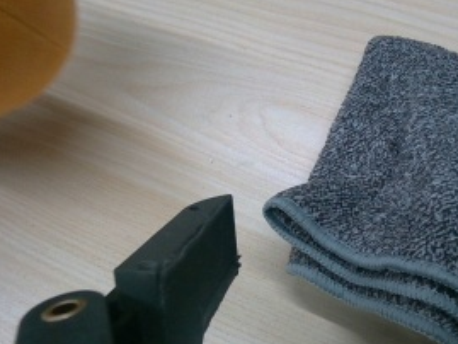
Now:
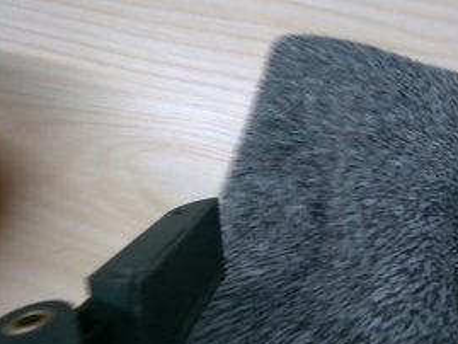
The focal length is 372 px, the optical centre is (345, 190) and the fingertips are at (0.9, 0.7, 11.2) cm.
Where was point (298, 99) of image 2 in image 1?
[386, 77]
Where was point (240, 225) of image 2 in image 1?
[341, 150]
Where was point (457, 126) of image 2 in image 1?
out of view
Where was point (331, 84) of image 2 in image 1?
[409, 68]
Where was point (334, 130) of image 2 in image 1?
[409, 97]
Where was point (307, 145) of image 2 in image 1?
[389, 106]
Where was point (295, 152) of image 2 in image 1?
[381, 109]
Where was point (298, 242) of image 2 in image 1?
[380, 164]
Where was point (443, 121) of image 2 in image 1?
out of view
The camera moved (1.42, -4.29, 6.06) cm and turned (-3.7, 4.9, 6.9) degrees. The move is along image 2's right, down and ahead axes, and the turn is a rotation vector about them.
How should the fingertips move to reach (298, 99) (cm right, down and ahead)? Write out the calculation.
Match in image 1: (386, 77)
Lens distortion: small
Corrected for the turn = (386, 77) rotated by (3.7, -4.9, -6.9) degrees = (339, 48)
Disparity in y = 48 - 99 = -51 px
Pixels from centre = 48 - 190 = -142 px
Depth = (focal length * move down - pixels from centre * move ahead) / disparity = (372 * (-4.29) - (-142) * 6.06) / (-51) = (-1595.88 - (-860.52)) / (-51) = -735.36 / (-51) = 14.4 cm
Right of the camera = (x - centre x) * depth / focal length = (298 - 345) * 14.4 / 372 = -1.8 cm
Down from the camera = (y - centre y) * depth / focal length = (99 - 190) * 14.4 / 372 = -3.5 cm
Offset = (right, down, depth) - fingertips = (-1.8, -3.5, 14.4) - (0.9, 0.7, 11.2) = (-2.7, -4.2, 3.2) cm
Would closing now pinch that exact spot? no
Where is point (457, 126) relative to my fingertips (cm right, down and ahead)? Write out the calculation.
Match in image 1: out of view, so can't triangulate
Estimated depth ~ 13.0 cm
Right of the camera = (x - centre x) * depth / focal length = (457 - 345) * 13.0 / 372 = 3.9 cm
Down from the camera = (y - centre y) * depth / focal length = (126 - 190) * 13.0 / 372 = -2.2 cm
Offset = (right, down, depth) - fingertips = (3.9, -2.2, 13.0) - (0.9, 0.7, 11.2) = (3.0, -2.9, 1.8) cm
Would closing now pinch that exact spot? no
